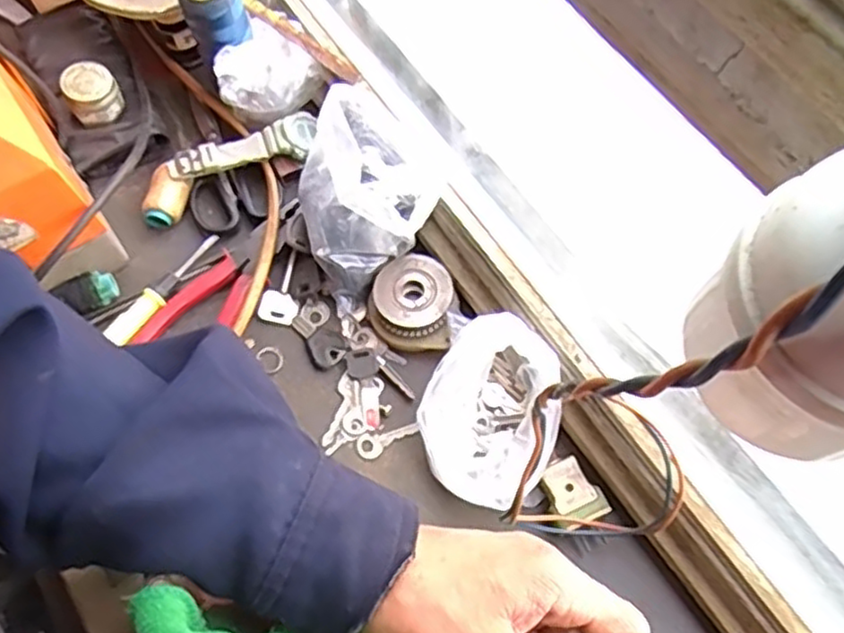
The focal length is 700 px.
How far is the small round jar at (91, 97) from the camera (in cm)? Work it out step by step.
Edge pixels: (76, 62), (109, 123)
Real size ≈ 5.5 cm
Size in the image = √((109 − 76)² + (123 − 62)²) = 69 px
Distance from the camera = focal length × real size / size in the image = 700 × 5.5 / 69 = 55.8 cm
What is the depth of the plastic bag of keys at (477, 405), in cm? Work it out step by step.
Edge pixels: (496, 312), (496, 511)
Real size ≈ 13.2 cm
Size in the image = 511 − 312 = 199 px
Distance from the camera = focal length × real size / size in the image = 700 × 13.2 / 199 = 46.4 cm
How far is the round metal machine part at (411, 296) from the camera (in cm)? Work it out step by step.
Edge pixels: (411, 252), (411, 352)
Real size ≈ 7.2 cm
Size in the image = 352 − 252 = 100 px
Distance from the camera = focal length × real size / size in the image = 700 × 7.2 / 100 = 50.4 cm
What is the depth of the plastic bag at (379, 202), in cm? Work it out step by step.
Edge pixels: (358, 85), (358, 296)
Real size ≈ 14.7 cm
Size in the image = 296 − 85 = 211 px
Distance from the camera = focal length × real size / size in the image = 700 × 14.7 / 211 = 48.8 cm
